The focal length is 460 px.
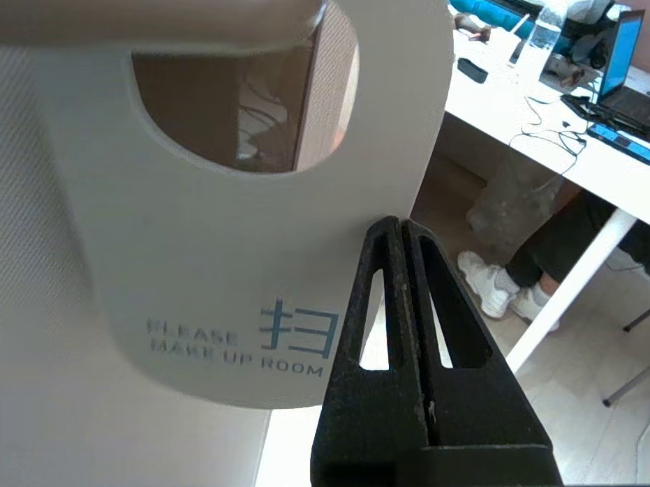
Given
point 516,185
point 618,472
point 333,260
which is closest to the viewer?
point 333,260

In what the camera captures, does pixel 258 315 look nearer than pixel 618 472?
Yes

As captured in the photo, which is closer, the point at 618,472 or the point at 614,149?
the point at 614,149

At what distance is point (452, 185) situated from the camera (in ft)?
6.954

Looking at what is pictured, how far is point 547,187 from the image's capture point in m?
1.580

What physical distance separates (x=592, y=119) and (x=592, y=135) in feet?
0.252

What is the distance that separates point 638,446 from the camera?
124.4 cm

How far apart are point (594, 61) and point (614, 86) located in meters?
0.082

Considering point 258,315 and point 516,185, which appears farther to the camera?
point 516,185

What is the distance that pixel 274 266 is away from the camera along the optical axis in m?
0.158

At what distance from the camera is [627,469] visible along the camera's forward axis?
118.6cm

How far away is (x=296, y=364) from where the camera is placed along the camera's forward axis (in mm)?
179

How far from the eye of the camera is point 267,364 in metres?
0.181

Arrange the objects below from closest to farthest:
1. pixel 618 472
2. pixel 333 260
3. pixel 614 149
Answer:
pixel 333 260
pixel 614 149
pixel 618 472

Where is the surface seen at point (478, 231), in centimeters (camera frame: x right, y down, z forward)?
(60.5, -4.6, 176.6)

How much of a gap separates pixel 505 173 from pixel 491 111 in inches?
31.22

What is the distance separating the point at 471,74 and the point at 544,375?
930mm

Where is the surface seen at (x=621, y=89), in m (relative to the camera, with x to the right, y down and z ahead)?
(0.780, -0.405, 1.150)

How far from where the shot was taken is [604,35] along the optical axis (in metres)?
1.122

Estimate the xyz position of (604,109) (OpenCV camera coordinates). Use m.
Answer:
(0.633, -0.303, 0.992)

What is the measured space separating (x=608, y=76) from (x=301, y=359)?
1.191m

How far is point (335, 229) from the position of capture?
14.8 centimetres

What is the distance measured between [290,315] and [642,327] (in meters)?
1.866
